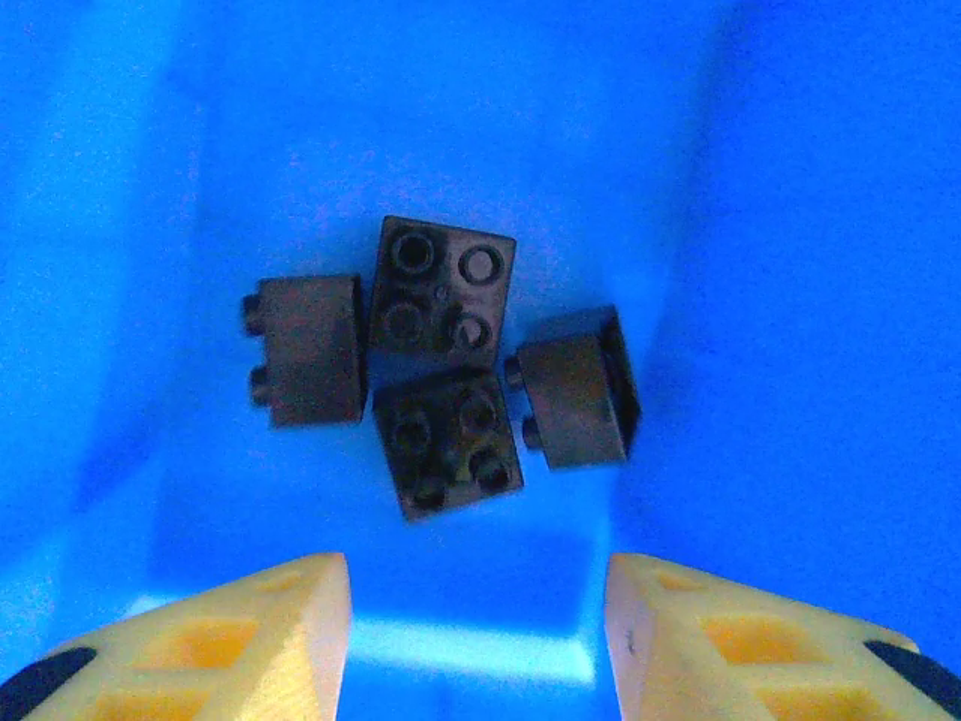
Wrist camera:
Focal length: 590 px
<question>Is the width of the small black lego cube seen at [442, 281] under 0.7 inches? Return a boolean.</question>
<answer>false</answer>
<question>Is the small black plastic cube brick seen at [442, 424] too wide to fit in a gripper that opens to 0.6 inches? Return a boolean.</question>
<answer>true</answer>
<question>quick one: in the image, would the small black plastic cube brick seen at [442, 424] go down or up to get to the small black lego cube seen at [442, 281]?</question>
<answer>up</answer>
